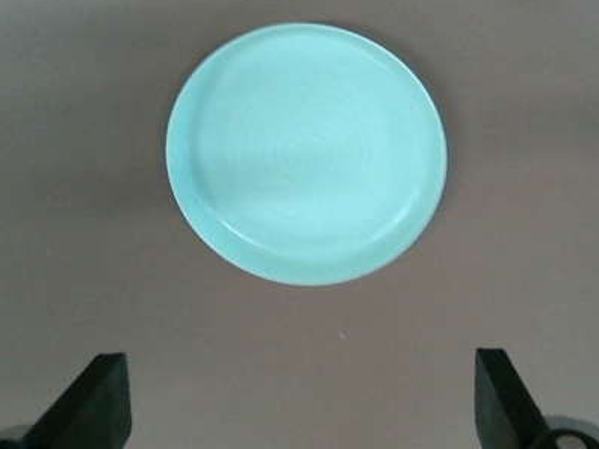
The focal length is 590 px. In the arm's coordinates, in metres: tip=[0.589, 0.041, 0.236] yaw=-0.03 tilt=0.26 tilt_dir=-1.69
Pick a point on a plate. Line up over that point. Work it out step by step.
Plate: at (304, 135)
Where the gripper would land: (333, 110)
Error right in the picture ≈ -0.020 m
Error up in the picture ≈ -0.017 m
Picture right, in the arm's axes = (cos(yaw), sin(yaw)) = (cos(-0.03), sin(-0.03)) = (1.000, -0.030)
Picture up, in the arm's axes = (-sin(yaw), cos(yaw)) = (0.030, 1.000)
Move = error right × picture right + error up × picture up = -0.020 × (1.000, -0.030) + (-0.017) × (0.030, 1.000) = (-0.021, -0.016) m
Goal = tip + move = (0.589, 0.041) + (-0.021, -0.016) = (0.568, 0.025) m
Distance to move = √((-0.021)² + (-0.016)²) = 0.026 m
Lined up before the move (within 0.02 m)? 0.026 ≥ 0.02, so no
